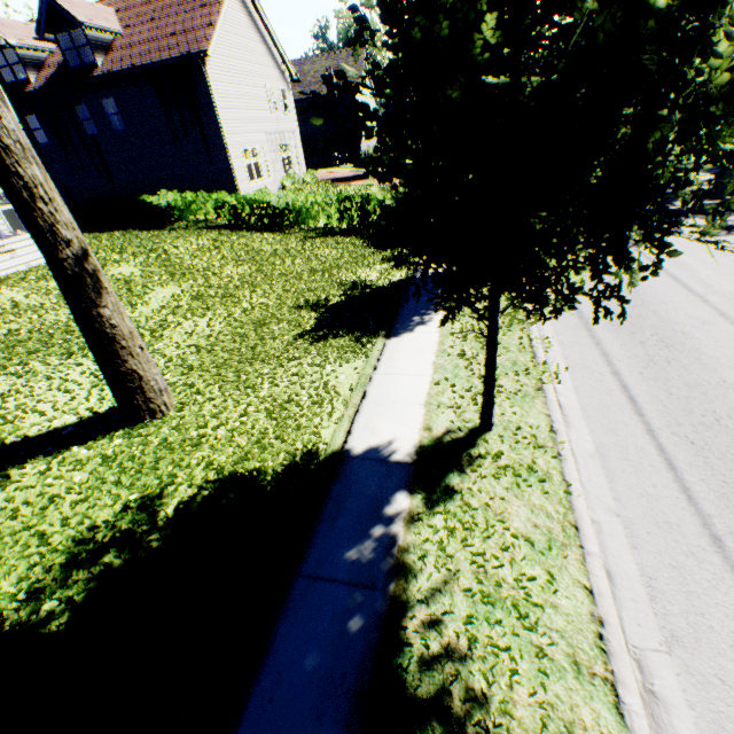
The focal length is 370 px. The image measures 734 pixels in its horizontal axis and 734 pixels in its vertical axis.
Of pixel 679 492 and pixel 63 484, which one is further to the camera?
pixel 63 484

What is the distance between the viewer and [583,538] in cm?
406

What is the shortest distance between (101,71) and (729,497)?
29540 mm

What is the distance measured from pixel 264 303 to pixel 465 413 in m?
6.91

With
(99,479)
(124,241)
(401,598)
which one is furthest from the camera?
(124,241)

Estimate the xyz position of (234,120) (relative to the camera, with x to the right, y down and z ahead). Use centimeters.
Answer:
(-744, -1381, 2061)

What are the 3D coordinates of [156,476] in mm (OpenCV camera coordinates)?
(-3084, 1605, 5379)

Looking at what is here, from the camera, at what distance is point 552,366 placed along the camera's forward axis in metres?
7.05

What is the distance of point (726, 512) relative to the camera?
4.23 m

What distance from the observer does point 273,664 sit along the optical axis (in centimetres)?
342

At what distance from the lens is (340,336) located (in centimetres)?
880

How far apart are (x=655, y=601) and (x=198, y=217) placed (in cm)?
2222

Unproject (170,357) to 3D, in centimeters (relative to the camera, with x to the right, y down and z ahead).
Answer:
(-431, -21, 804)

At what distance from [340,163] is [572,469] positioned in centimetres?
4521

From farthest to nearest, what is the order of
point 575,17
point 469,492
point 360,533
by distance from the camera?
point 469,492, point 360,533, point 575,17

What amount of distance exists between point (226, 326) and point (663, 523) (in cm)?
912

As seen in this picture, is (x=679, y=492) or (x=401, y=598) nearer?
(x=401, y=598)

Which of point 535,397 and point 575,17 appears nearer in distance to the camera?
point 575,17

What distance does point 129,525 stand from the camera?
15.4ft

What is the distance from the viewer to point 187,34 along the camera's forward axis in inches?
731

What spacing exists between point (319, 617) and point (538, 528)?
260cm

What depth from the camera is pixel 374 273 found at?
41.2ft

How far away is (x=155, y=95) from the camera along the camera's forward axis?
19625 millimetres
